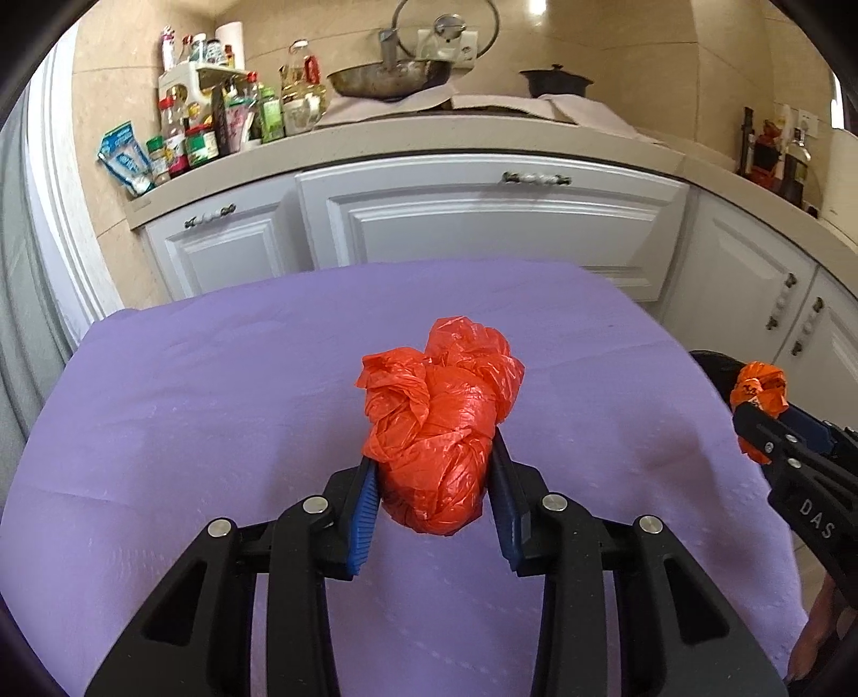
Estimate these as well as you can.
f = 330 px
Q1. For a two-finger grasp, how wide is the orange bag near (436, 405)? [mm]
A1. ~42 mm

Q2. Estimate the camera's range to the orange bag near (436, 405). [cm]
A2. ~10.0 cm

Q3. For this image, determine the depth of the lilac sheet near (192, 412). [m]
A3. ~0.207 m

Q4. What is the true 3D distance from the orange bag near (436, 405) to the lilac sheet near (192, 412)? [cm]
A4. ~22.2 cm

